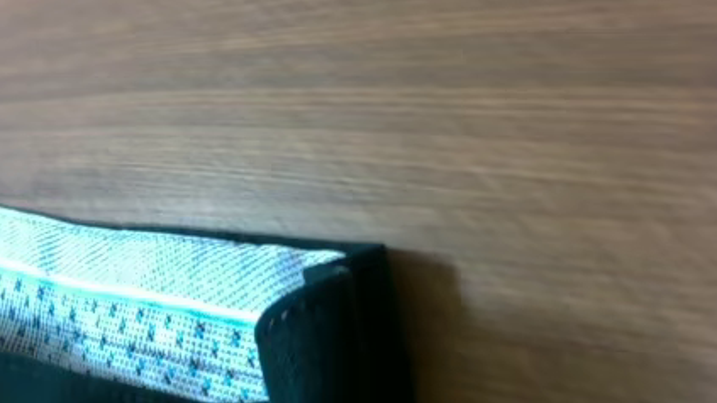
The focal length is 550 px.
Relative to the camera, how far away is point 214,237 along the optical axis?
144 mm

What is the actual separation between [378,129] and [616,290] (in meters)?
0.064

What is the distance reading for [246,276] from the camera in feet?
0.439

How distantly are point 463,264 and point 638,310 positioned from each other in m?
0.033

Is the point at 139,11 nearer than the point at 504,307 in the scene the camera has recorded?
No

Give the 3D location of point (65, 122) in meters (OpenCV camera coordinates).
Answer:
(-0.105, -0.028, 0.196)

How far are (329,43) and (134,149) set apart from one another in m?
0.072

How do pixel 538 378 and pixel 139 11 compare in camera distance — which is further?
pixel 139 11

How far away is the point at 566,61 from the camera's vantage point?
11.9 centimetres

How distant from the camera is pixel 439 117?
0.128 metres

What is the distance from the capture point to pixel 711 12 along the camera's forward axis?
0.358 feet

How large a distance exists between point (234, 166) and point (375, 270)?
0.056 metres

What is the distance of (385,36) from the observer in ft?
0.470

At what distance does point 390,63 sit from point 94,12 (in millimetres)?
138

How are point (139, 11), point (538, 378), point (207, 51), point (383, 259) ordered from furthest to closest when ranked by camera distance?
1. point (139, 11)
2. point (207, 51)
3. point (383, 259)
4. point (538, 378)

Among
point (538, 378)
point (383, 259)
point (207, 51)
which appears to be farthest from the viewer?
point (207, 51)

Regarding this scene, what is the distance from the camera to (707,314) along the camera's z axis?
0.301ft

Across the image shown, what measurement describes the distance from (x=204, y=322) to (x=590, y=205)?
0.306 feet

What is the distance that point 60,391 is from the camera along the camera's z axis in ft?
0.499

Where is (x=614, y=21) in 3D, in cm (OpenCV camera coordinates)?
(5.4, -3.8, 11.7)

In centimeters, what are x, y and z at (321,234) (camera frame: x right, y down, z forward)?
(-0.9, 0.8, 13.1)

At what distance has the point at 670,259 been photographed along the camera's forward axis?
9.7 cm

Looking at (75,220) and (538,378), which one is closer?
(538,378)
